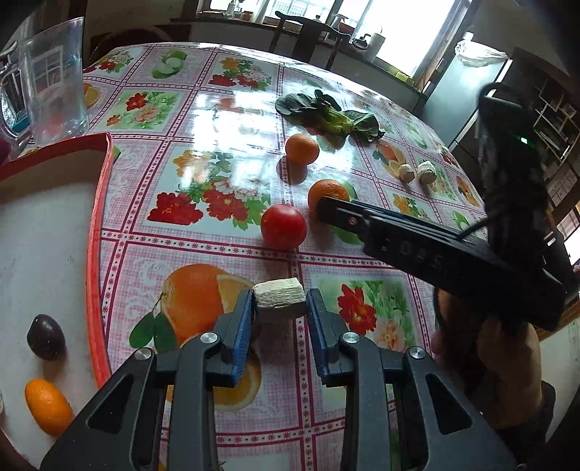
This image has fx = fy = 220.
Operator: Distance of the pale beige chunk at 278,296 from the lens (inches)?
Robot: 4.5 in
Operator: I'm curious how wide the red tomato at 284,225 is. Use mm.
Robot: 32 mm
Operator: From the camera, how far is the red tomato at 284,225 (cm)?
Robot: 14.5 cm
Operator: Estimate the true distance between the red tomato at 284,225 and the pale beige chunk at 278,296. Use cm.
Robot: 5.0 cm
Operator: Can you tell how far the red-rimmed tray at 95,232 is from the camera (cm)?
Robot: 10.0 cm
